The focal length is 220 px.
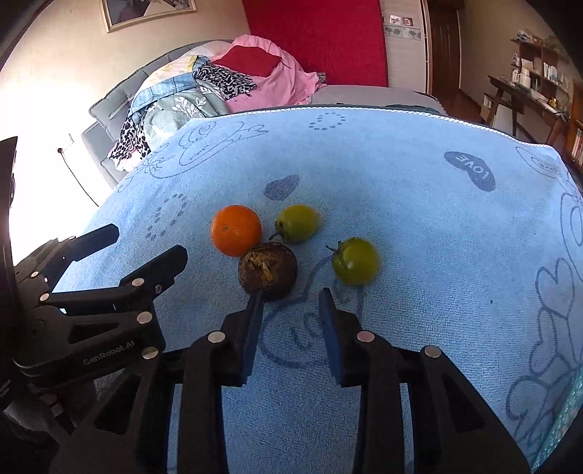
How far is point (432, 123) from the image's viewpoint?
0.264m

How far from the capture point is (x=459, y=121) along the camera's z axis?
262mm

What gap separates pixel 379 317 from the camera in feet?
0.404

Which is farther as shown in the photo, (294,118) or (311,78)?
(311,78)

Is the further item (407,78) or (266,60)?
(407,78)

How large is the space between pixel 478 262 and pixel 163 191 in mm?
346

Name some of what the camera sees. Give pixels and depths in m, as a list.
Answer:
- dark brown fruit (268, 272): 0.123 m

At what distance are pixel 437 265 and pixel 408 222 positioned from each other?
0.140 feet

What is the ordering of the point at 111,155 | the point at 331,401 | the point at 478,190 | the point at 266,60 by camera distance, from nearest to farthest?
the point at 331,401
the point at 478,190
the point at 111,155
the point at 266,60

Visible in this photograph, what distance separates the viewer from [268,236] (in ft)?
0.582

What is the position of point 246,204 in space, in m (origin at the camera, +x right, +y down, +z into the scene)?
(-0.040, -0.033, 0.206)

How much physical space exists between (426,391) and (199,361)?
7.3 centimetres

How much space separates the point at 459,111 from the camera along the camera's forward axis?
208.0 cm

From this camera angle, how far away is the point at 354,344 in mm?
72

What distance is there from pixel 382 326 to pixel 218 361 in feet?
0.319

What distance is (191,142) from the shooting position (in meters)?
0.335

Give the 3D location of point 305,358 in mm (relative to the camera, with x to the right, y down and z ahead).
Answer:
(10, 69, 118)

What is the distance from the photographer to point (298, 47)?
2.086 meters
